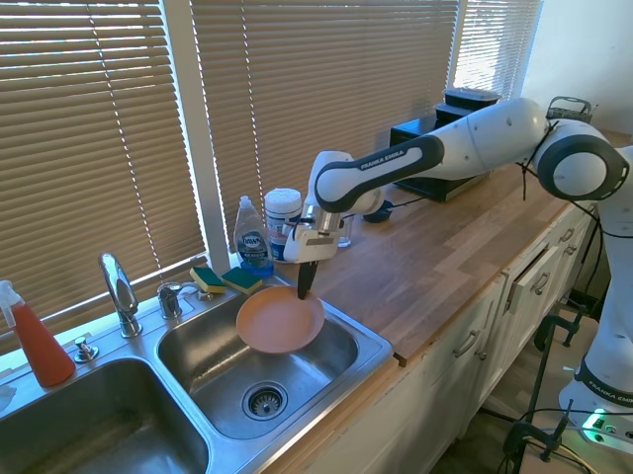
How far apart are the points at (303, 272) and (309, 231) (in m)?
0.117
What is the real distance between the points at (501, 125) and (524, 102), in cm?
5.4
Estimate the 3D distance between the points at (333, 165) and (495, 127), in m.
0.293
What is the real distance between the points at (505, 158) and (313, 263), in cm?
46.3
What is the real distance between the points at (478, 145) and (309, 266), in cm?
44.2
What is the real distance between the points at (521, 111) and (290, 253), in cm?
50.5
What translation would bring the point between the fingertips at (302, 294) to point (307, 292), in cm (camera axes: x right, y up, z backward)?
1.2, 0.6, 0.6
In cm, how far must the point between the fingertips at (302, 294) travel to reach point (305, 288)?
2.5
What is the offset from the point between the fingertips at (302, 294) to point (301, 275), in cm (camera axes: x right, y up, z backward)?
-0.2, 5.0, 1.9
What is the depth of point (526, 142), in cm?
67.2
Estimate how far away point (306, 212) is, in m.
0.898
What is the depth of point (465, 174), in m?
0.734
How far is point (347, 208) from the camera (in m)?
0.769
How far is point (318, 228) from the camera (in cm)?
88.9
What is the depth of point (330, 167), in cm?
77.8
